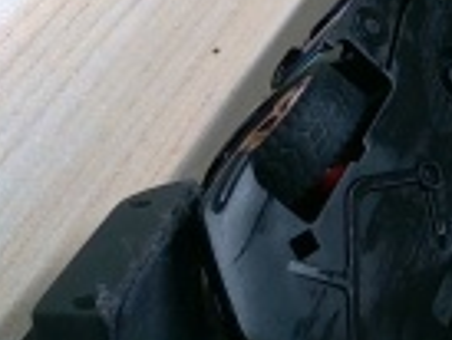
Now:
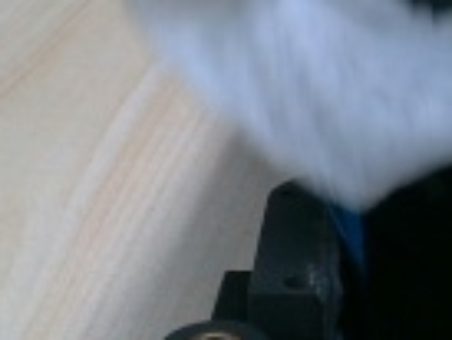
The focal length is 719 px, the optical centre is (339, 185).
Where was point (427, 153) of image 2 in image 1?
moved
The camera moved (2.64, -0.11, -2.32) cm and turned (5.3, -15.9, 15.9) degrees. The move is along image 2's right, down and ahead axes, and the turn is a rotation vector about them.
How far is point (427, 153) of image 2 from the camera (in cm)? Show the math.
In image 1: it moved, so can't triangulate
Depth ~ 7.3 cm
